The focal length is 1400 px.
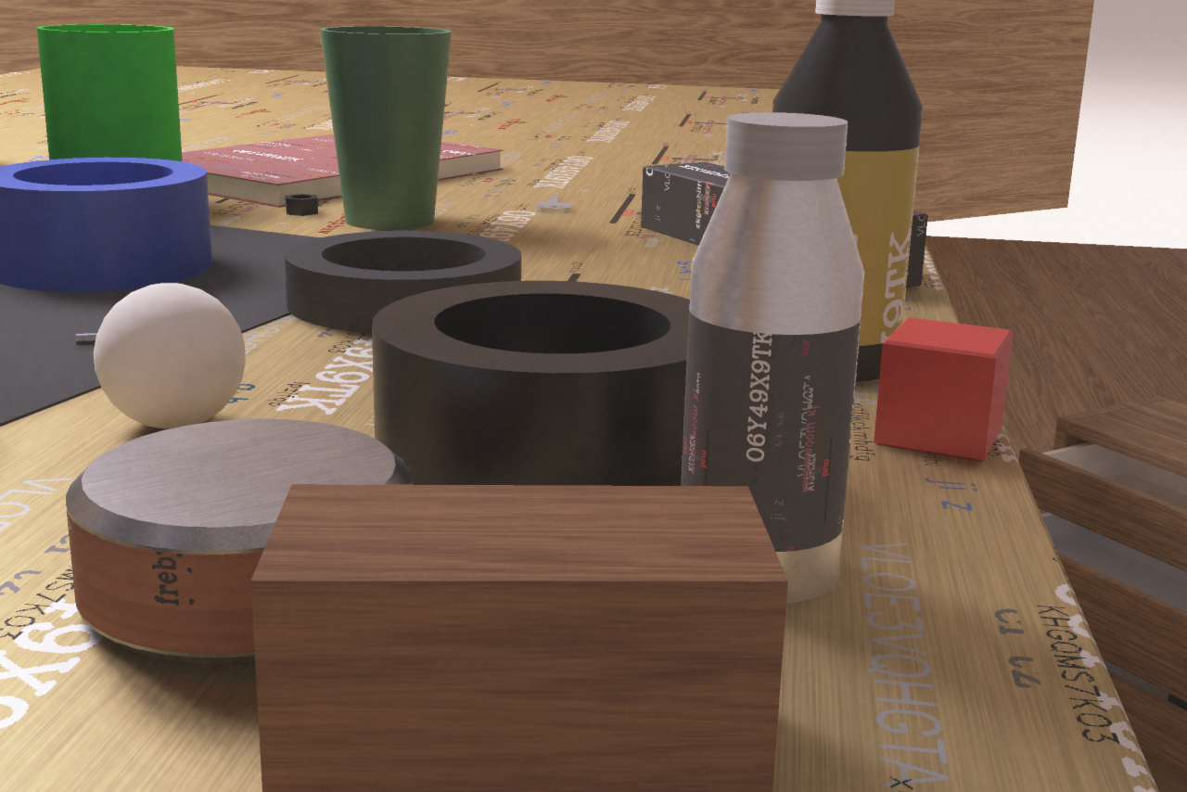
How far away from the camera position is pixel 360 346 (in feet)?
1.94

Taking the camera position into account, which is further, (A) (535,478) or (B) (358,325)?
(B) (358,325)

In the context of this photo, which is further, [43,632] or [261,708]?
[43,632]

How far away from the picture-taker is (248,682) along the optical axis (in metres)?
0.32

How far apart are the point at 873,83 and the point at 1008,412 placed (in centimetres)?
265.7

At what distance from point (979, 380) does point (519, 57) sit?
3.84 metres

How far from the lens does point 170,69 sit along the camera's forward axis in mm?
867

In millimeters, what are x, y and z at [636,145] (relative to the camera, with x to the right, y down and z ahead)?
(38, -219, 1221)

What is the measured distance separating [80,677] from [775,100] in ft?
1.14

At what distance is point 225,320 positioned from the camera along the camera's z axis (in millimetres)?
475

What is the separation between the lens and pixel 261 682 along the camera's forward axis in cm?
26.3

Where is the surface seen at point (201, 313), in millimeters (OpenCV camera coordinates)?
(-131, -27, 468)

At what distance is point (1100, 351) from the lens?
3557 mm

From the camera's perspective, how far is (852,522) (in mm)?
421

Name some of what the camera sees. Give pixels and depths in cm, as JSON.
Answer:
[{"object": "nut", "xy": [301, 204], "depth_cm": 86.6}]

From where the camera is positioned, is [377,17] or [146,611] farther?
[377,17]

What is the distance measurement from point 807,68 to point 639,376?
0.20 m

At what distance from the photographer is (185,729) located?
30.2cm
